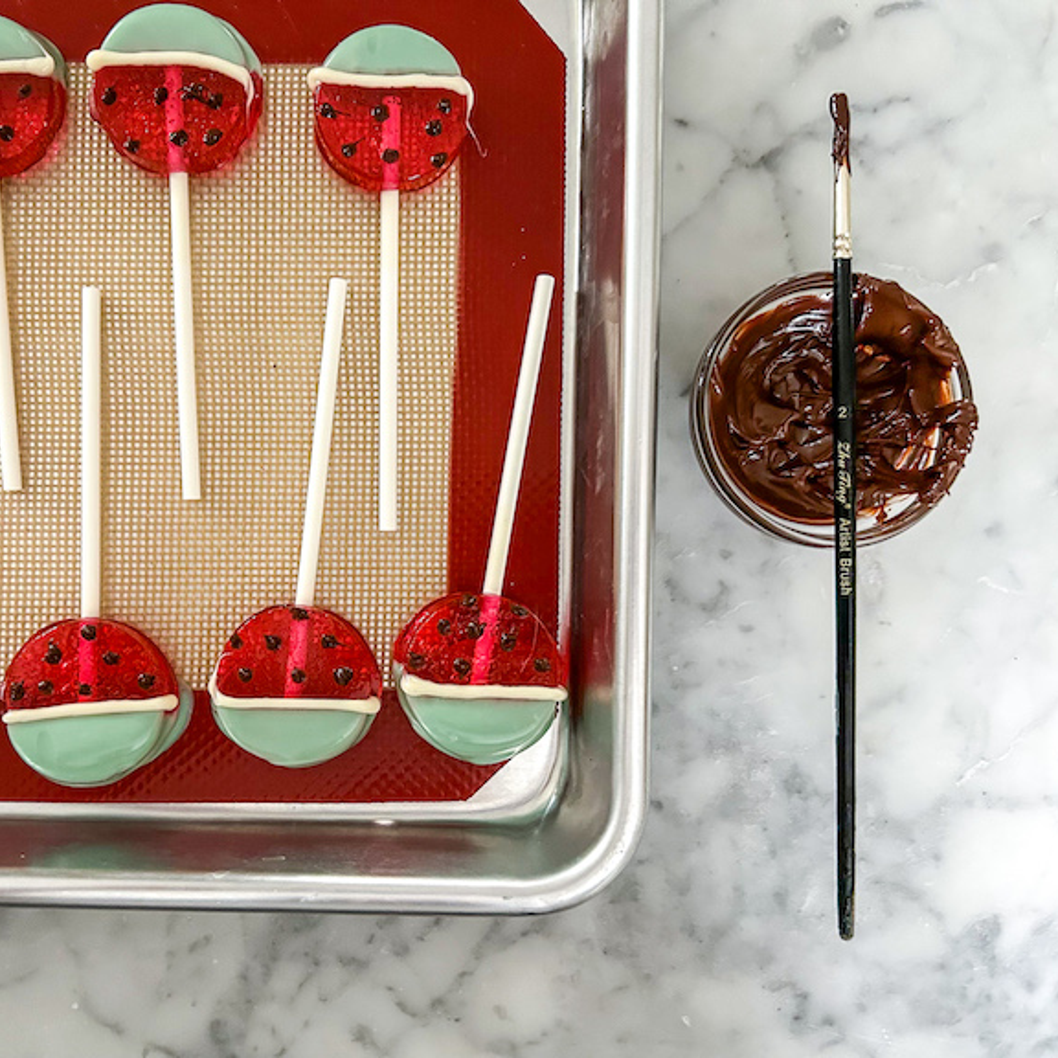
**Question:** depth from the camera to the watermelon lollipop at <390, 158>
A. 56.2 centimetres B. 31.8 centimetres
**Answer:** B

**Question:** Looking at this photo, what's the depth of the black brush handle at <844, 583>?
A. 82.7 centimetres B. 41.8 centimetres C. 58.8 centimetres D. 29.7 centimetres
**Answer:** D

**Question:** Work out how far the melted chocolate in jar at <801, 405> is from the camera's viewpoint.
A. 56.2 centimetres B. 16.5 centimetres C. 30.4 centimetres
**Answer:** C

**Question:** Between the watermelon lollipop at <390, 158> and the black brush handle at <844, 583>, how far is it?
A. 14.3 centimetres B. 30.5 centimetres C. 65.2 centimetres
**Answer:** A

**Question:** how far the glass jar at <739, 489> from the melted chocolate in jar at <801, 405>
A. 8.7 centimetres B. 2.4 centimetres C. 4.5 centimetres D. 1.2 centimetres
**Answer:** B

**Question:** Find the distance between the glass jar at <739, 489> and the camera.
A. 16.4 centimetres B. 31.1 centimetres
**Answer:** B

